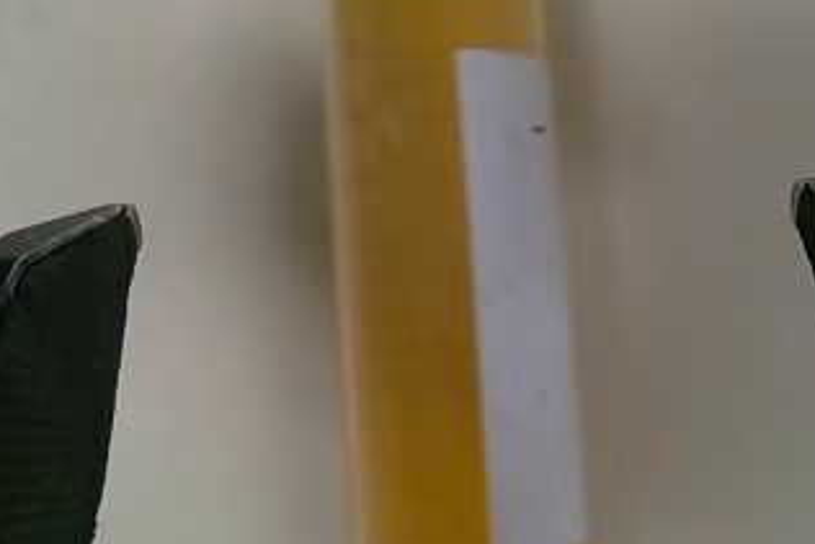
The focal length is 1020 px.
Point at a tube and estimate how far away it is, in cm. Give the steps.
Pixel: (452, 313)
Edges: (337, 246), (564, 236)
Span in pixels = sqrt((564 - 337)^2 + (246 - 236)^2) = 227 px
True span: about 2.7 cm
Distance from the camera = focal length * true span / span in pixels = 1020 * 2.7 / 227 = 12.1 cm
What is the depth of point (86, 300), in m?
0.089
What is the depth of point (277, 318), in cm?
14.3
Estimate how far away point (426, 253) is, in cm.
11.8
